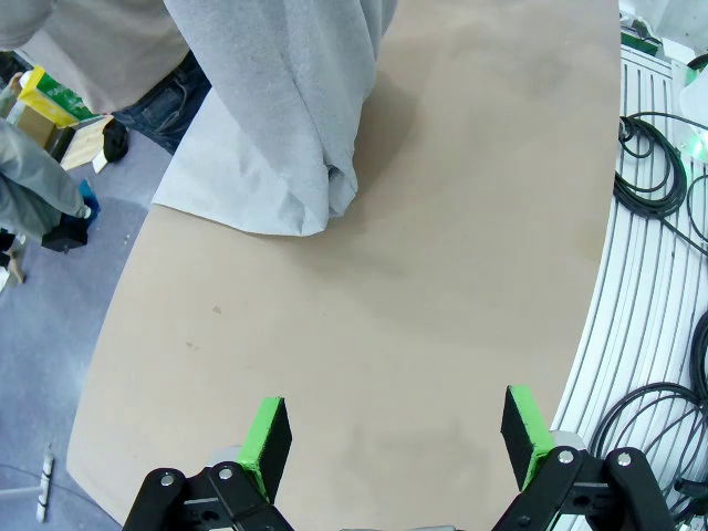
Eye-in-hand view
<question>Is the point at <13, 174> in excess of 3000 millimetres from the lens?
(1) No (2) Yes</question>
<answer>(1)</answer>
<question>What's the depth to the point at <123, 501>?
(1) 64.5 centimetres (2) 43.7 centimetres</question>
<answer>(2)</answer>
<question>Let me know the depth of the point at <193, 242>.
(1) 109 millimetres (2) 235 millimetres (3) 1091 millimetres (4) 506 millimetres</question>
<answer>(4)</answer>
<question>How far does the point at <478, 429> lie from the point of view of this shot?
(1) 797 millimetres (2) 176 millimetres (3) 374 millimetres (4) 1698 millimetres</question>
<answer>(3)</answer>
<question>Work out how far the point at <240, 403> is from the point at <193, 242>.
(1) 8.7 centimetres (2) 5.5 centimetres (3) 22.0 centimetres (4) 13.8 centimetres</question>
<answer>(3)</answer>
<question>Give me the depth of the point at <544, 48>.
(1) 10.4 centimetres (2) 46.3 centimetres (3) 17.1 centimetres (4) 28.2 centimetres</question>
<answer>(2)</answer>
